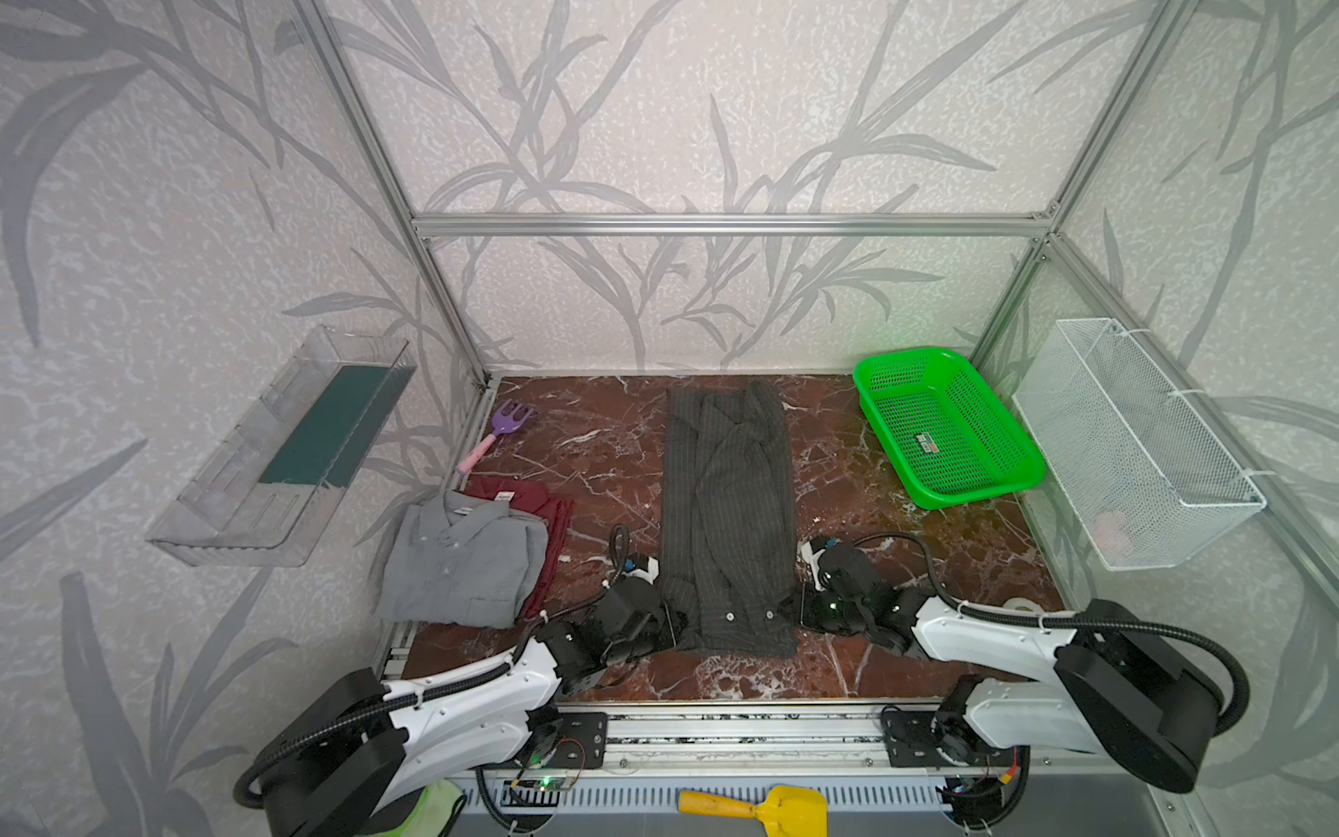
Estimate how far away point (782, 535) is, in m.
0.956
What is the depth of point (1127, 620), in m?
0.466
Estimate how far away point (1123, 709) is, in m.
0.423
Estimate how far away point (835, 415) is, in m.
1.185
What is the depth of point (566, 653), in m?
0.611
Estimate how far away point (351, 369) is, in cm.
79.9
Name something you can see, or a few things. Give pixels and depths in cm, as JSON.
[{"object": "purple pink toy rake", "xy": [509, 421], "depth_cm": 114.2}, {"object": "white wire mesh basket", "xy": [1158, 485], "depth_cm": 63.0}, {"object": "maroon folded shirt", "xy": [480, 486], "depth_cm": 102.5}]
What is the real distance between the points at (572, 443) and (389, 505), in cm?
35.5
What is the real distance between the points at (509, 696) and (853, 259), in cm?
96.3
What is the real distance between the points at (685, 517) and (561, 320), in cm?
54.0
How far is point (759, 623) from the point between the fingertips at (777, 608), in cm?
4.0
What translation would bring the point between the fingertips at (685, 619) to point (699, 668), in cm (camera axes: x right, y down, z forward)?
2.3, 7.2, -1.9
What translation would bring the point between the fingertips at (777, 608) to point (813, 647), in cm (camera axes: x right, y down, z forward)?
5.5, 5.6, -2.3
